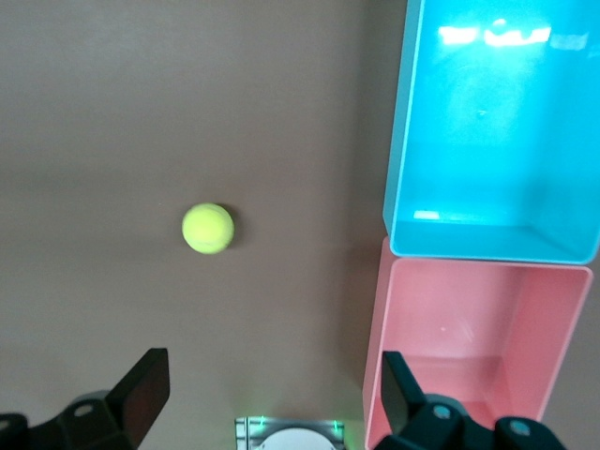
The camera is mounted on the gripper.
Question: Would the left arm have the shorter reach to the blue bin located at (494, 173), if arms stood at the photo's left and right edges?
Answer: no

Question: In a horizontally flipped print of this photo, which half, right or left, should you tell a friend to check for the part of the pink bin located at (482, 330)?
Answer: left

Question: If a pan meant to centre the yellow-green tennis ball went the right way but far too far, which edge of the view would the yellow-green tennis ball drift toward, right or left?
Answer: right

Question: If this photo were flipped horizontally, which side would the yellow-green tennis ball be on, right or left?
Answer: right

